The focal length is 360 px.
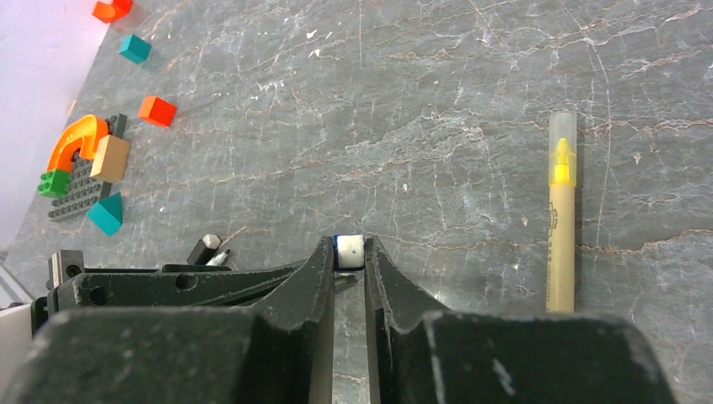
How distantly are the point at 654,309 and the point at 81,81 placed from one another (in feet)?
2.80

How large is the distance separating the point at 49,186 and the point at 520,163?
0.56 m

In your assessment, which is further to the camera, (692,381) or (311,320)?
(692,381)

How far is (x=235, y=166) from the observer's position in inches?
12.82

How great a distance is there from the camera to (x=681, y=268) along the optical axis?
0.496 ft

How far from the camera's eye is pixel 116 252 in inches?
15.39

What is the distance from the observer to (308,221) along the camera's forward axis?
0.26 meters

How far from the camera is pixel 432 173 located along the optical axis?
223mm

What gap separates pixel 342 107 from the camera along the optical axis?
27.8 cm

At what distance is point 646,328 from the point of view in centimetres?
15.2

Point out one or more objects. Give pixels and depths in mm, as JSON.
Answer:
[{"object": "table", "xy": [420, 102], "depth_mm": 242}, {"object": "yellow-olive pen", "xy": [562, 215], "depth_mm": 170}]

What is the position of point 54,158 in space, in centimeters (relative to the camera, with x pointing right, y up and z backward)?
(-41.4, 6.1, -49.5)

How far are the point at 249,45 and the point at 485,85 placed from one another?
0.841 ft

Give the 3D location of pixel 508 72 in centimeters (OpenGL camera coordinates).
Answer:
(9.2, 7.8, -21.5)

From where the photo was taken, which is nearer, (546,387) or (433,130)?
(546,387)

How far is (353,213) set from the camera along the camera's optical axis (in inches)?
9.63

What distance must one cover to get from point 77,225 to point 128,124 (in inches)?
5.65

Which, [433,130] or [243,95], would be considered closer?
[433,130]
